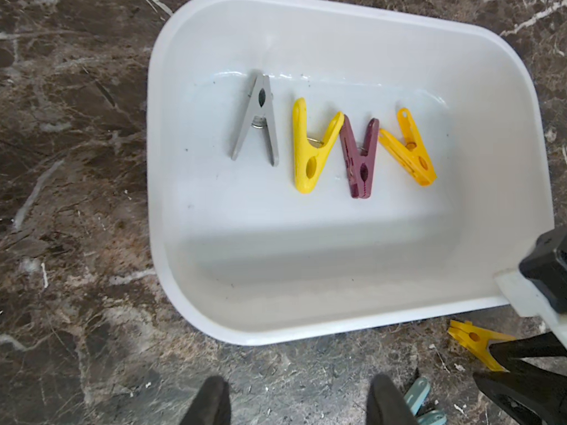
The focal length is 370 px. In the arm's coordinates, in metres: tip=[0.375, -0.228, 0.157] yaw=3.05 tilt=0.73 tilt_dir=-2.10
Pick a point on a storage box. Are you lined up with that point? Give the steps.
Storage box: pixel (160, 177)
Where the gripper would land, going straight down: (236, 340)
Error right in the image ≈ -0.035 m
Error up in the image ≈ 0.066 m
Image right, in the arm's axes = (cos(yaw), sin(yaw)) = (cos(3.05), sin(3.05)) = (-0.996, 0.091)
Image up, in the arm's axes = (-sin(yaw), cos(yaw)) = (-0.091, -0.996)
Move = error right · image right + error up · image up = -0.035 · (-0.996, 0.091) + 0.066 · (-0.091, -0.996) = (0.029, -0.069) m
Goal = tip + move = (0.375, -0.228) + (0.029, -0.069) = (0.404, -0.297) m
Length of the move = √(0.029² + (-0.069)²) = 0.075 m
Lined up (within 0.02 m)? 0.075 ≥ 0.02, so no
